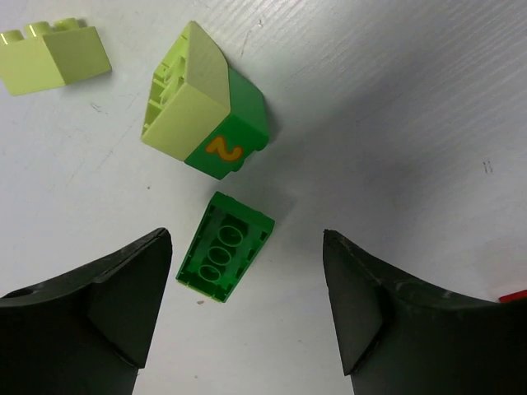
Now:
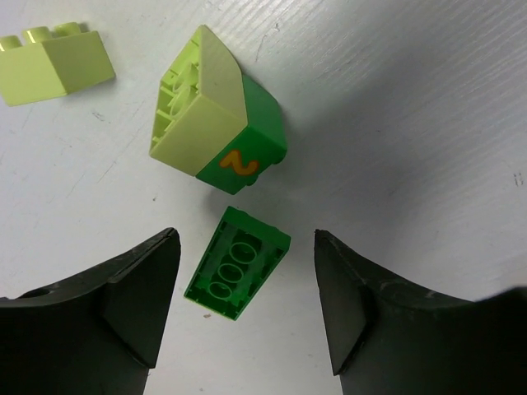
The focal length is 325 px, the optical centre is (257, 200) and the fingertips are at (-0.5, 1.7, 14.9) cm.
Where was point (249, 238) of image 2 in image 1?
[235, 221]
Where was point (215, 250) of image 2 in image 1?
[205, 234]
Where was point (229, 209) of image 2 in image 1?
[217, 194]
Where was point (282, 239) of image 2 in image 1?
[266, 223]
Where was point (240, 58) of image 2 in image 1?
[227, 53]
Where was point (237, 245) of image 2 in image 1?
[225, 228]
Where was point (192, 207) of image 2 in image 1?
[184, 193]
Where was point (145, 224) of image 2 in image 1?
[140, 211]
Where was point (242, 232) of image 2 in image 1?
[229, 216]
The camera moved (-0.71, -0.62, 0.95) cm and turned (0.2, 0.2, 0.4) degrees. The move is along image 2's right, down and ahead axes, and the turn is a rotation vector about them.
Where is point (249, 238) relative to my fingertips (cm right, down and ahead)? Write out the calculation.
In image 1: (235, 221)
Lens distortion: small
With the camera's turn undone = (235, 221) rotated by (-0.2, -0.2, -0.4) degrees = (234, 222)
Parallax in y = 222 - 238 = -16 px
Pixels from centre = 222 - 200 = 22 px
Depth = (focal length * move down - pixels from centre * move ahead) / parallax = (325 * (-0.62) - 22 * 0.95) / (-16) = (-201.5 - 20.9) / (-16) = -222.4 / (-16) = 13.9 cm
Right of the camera = (x - centre x) * depth / focal length = (249 - 257) * 13.9 / 325 = -0.3 cm
Down from the camera = (y - centre y) * depth / focal length = (238 - 200) * 13.9 / 325 = 1.6 cm
Offset = (right, down, depth) - fingertips = (-0.3, 1.6, 13.9) - (-0.5, 1.7, 14.9) = (0.2, -0.1, -1.0) cm
Is that point where the fingertips would close? yes
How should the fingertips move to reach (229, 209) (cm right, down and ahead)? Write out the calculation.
In image 1: (217, 194)
Lens distortion: small
With the camera's turn undone = (217, 194) rotated by (-0.2, -0.2, -0.4) degrees = (216, 195)
Parallax in y = 195 - 209 = -14 px
Pixels from centre = 195 - 200 = -5 px
Depth = (focal length * move down - pixels from centre * move ahead) / parallax = (325 * (-0.62) - (-5) * 0.95) / (-14) = (-201.5 - (-4.75)) / (-14) = -196.75 / (-14) = 14.1 cm
Right of the camera = (x - centre x) * depth / focal length = (229 - 257) * 14.1 / 325 = -1.2 cm
Down from the camera = (y - centre y) * depth / focal length = (209 - 200) * 14.1 / 325 = 0.4 cm
Offset = (right, down, depth) - fingertips = (-1.2, 0.4, 14.1) - (-0.5, 1.7, 14.9) = (-0.7, -1.3, -0.8) cm
Is that point where the fingertips would close? maybe
